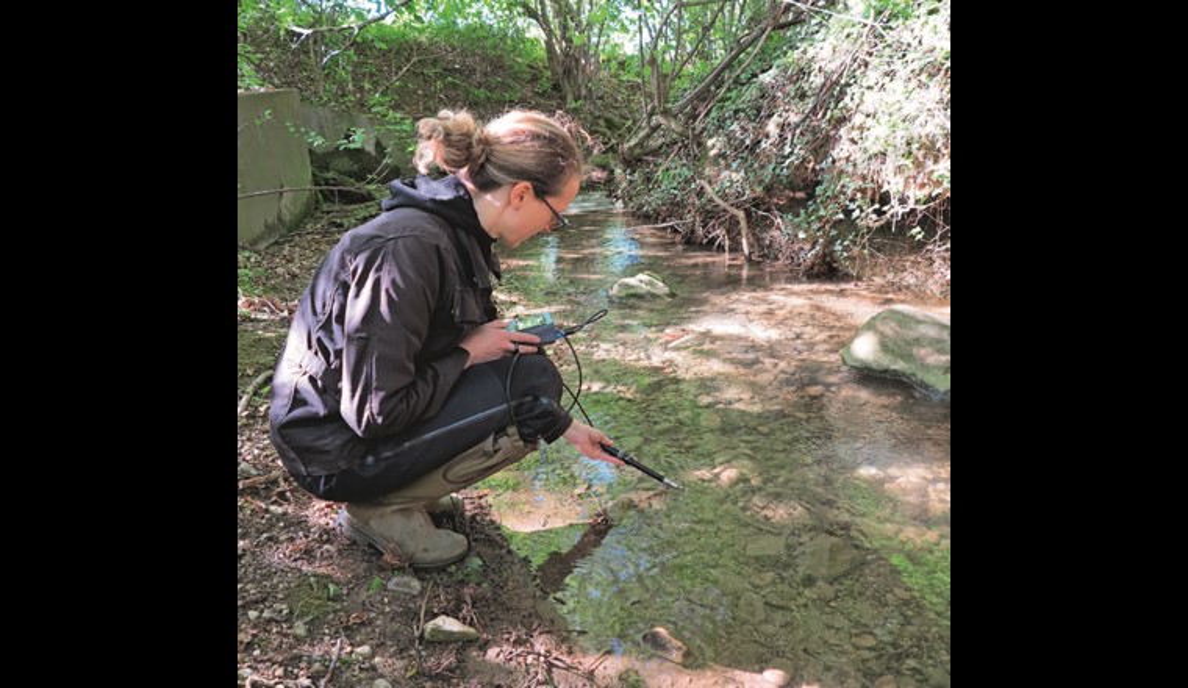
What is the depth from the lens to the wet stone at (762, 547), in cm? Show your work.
Opposite edges: (745, 546), (785, 546)
Actual span parallel to the image plane ~ 12.9 cm
Span in the image = 785 - 745 = 40 px
Focal length ~ 700 px
Distance = focal length * actual span / span in the image = 700 * 12.9 / 40 = 225.8 cm
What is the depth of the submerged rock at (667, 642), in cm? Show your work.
Opposite edges: (647, 629), (685, 660)
Actual span parallel to the image plane ~ 12.7 cm
Span in the image = sqrt((685 - 647)**2 + (660 - 629)**2) = 49 px
Distance = focal length * actual span / span in the image = 700 * 12.7 / 49 = 181.4 cm
